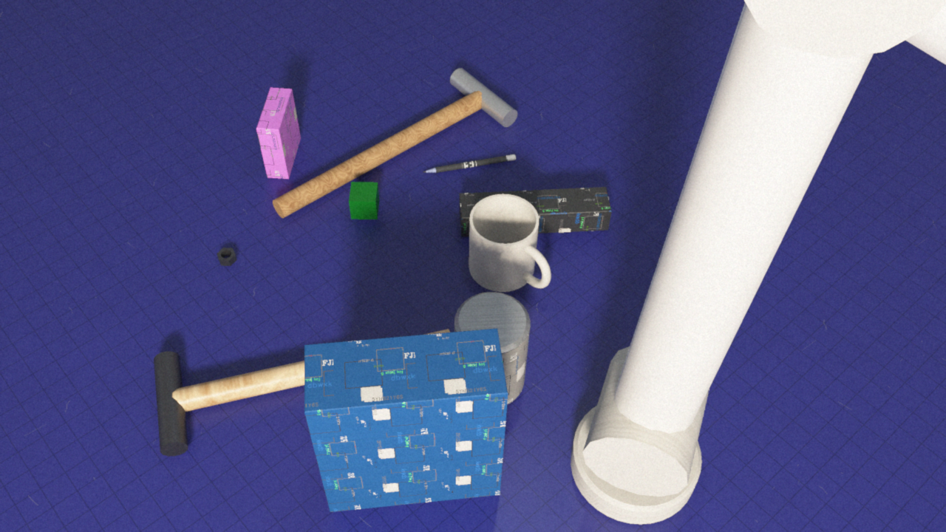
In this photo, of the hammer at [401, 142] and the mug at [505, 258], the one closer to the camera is the mug.
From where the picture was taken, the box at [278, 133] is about 109.9 cm away.
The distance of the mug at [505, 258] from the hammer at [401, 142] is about 25.8 cm.
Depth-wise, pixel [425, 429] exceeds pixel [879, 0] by 35.8 cm.
